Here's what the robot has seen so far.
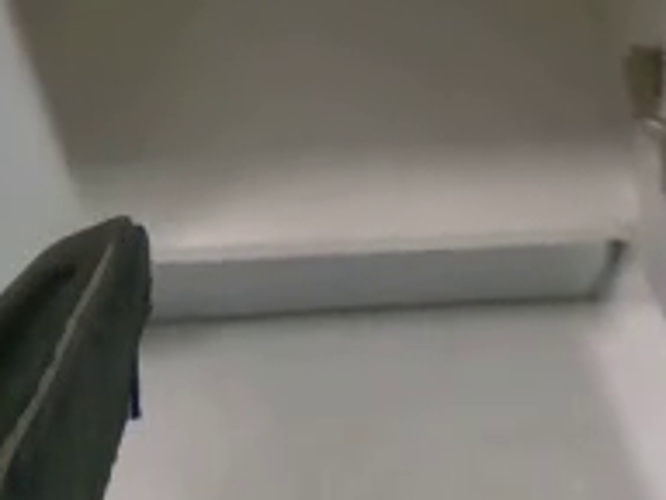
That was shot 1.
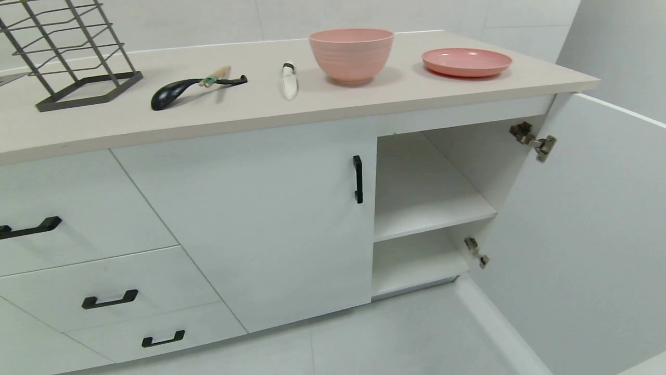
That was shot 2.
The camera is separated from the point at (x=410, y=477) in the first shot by 78.6 centimeters.
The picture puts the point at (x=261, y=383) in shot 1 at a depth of 84.1 centimeters.
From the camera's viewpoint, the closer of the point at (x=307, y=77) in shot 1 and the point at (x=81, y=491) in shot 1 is the point at (x=81, y=491) in shot 1.
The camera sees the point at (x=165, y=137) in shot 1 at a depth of 82.9 centimeters.
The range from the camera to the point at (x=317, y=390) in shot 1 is 83.5 centimeters.
